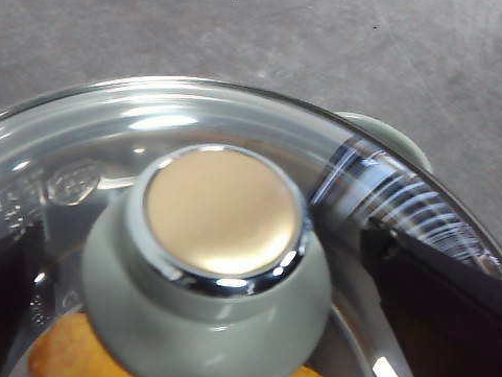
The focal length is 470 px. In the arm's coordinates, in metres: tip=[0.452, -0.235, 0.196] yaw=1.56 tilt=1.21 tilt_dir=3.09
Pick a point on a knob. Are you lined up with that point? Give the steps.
Knob: at (218, 222)
Going straight down, the gripper lands at: (204, 235)
Offset right in the picture ≈ 0.003 m
Offset up in the picture ≈ -0.005 m (measured parallel to the ground, though from here the point appears above the landing spot)
Picture right, in the arm's axes = (cos(yaw), sin(yaw)) = (cos(1.56), sin(1.56)) = (0.011, 1.000)
Picture up, in the arm's axes = (-sin(yaw), cos(yaw)) = (-1.000, 0.011)
Move = offset right × picture right + offset up × picture up = 0.003 × (0.011, 1.000) + (-0.005) × (-1.000, 0.011) = (0.005, 0.003) m
Goal = tip + move = (0.452, -0.235) + (0.005, 0.003) = (0.457, -0.232) m
Distance to move = √(0.005² + 0.003²) = 0.006 m
Lined up (within 0.02 m)? 0.006 < 0.02, so yes
